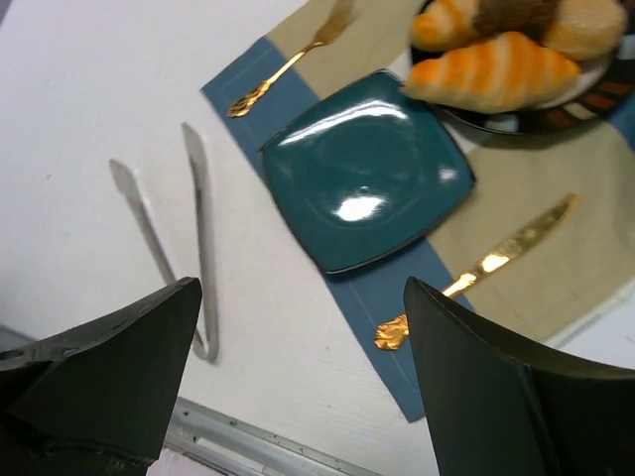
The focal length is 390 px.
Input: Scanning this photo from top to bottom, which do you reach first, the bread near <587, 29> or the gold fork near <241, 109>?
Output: the bread
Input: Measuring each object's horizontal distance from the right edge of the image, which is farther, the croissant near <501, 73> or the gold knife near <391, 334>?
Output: the gold knife
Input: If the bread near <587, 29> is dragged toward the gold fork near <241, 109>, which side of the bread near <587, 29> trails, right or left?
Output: right
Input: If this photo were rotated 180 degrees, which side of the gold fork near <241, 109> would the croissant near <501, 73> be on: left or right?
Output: left
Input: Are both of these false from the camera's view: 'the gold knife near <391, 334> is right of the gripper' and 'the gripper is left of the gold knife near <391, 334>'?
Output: no
